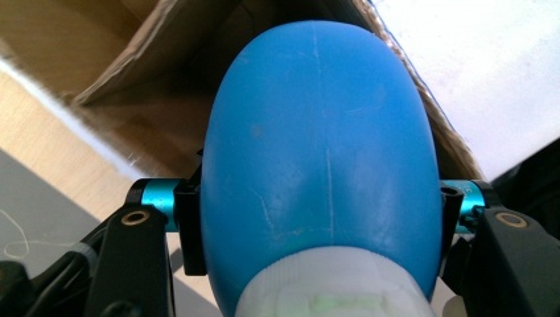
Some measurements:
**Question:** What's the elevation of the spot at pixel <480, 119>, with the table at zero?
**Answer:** roughly 0.0 inches

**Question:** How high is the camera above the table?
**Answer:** roughly 10.6 inches

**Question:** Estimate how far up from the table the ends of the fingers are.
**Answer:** roughly 6.6 inches

